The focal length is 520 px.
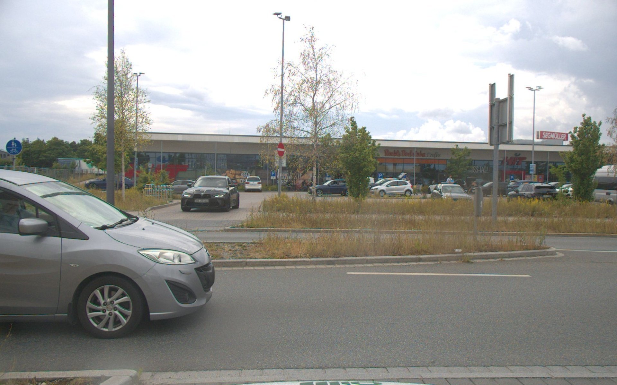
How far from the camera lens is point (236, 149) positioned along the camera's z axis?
6812cm

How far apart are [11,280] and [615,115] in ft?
83.2

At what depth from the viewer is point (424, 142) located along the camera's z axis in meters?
67.8

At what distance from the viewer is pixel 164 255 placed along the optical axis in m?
5.47

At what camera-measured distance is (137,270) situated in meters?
5.13

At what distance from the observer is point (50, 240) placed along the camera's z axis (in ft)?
16.6

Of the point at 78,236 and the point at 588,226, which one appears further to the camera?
the point at 588,226

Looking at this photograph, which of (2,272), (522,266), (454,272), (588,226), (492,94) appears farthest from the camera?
(492,94)

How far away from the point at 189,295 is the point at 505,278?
192 inches

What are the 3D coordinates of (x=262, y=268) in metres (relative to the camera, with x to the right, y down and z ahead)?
(-0.85, 1.25, 8.67)

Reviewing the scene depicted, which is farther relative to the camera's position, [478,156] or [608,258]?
[478,156]

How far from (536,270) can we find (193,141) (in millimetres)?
57248

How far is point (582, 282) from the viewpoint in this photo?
8092 mm

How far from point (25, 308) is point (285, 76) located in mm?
20729

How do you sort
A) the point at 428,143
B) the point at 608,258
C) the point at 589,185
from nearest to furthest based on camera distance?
the point at 608,258
the point at 589,185
the point at 428,143

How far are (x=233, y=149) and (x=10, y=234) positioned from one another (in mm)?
63646

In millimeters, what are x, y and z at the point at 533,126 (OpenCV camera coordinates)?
(21916, -5974, 51643)

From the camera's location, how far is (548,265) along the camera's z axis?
948 cm

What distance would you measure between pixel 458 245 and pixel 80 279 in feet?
23.8

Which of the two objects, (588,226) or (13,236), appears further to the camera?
(588,226)

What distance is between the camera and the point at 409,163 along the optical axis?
72137 millimetres

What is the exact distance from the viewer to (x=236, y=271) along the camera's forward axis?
8441 millimetres

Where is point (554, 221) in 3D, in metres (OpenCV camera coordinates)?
(8.18, 1.06, 17.62)
